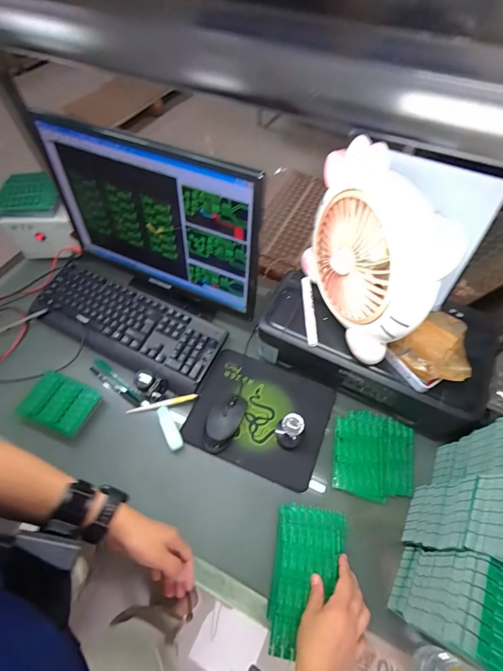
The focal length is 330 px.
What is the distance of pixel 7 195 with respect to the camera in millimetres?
747

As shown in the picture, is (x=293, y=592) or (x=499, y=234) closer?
(x=293, y=592)

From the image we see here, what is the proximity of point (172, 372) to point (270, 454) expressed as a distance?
0.246 m

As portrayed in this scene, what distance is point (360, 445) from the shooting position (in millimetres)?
608

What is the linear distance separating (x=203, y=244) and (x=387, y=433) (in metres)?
0.486

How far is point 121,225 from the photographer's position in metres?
0.664

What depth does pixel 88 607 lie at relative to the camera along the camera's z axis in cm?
99.0

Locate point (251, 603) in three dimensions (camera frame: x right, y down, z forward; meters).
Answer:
(0.000, 0.401, 0.494)

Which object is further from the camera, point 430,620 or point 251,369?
point 251,369

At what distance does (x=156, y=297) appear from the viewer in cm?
75.0

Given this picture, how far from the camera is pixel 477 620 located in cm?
31.5

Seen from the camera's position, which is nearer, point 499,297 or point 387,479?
point 387,479

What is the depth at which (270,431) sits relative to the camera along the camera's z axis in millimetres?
624

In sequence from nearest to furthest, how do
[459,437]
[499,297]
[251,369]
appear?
[459,437] < [251,369] < [499,297]

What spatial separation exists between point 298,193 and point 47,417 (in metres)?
1.536

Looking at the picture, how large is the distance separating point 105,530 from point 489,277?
1.364 metres

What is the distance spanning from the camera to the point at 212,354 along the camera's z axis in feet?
2.260

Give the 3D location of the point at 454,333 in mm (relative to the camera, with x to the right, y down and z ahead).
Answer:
(319, -3, 517)

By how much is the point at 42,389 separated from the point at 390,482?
66.4cm

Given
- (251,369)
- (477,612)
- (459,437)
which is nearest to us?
(477,612)

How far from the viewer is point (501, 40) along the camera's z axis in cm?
14.6

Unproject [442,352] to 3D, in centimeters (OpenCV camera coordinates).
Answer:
(30.8, 2.8, 53.1)

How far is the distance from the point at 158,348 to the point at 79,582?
1.422ft
